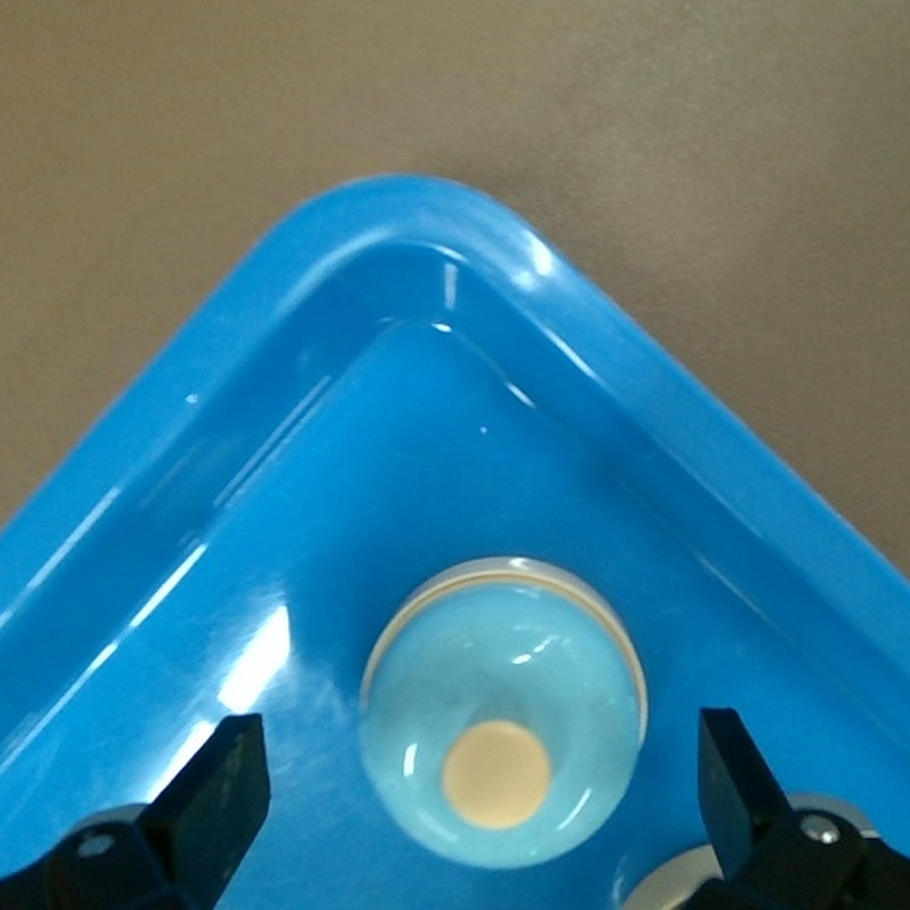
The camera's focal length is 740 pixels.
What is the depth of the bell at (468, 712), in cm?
15.5
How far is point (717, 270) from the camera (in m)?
0.176
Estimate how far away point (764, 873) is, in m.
0.093
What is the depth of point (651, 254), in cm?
17.6
